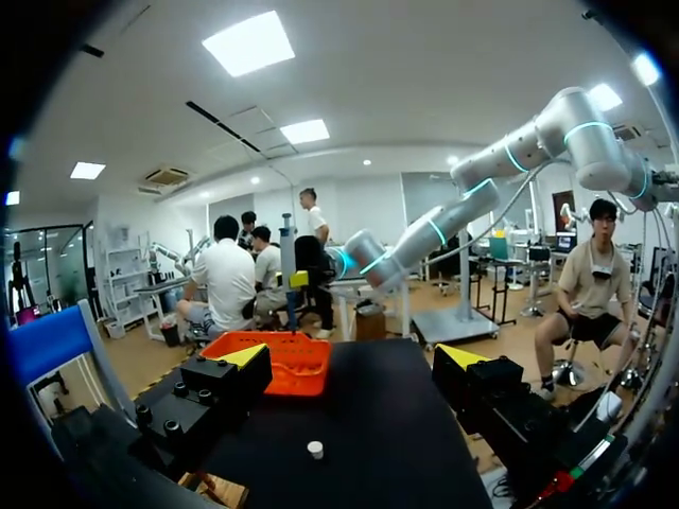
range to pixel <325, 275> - 18.8 inches
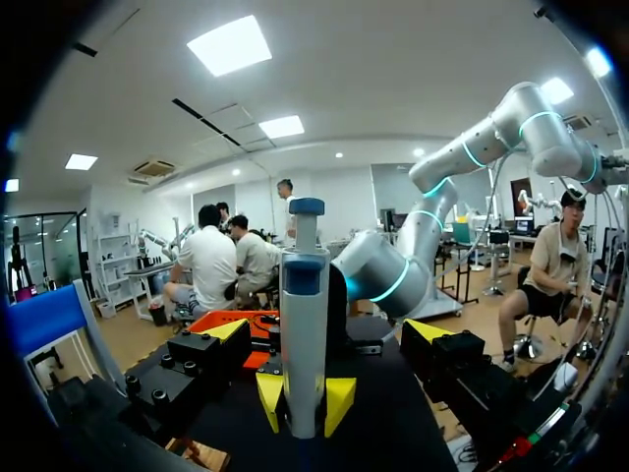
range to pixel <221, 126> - 91.6 inches
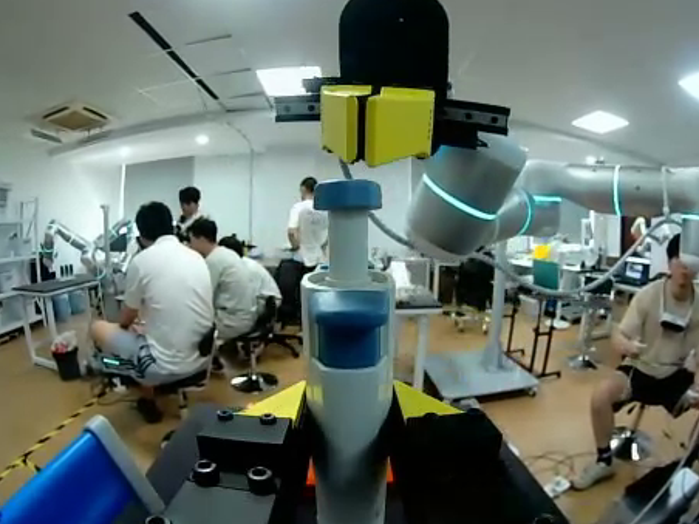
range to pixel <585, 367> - 94.0 inches
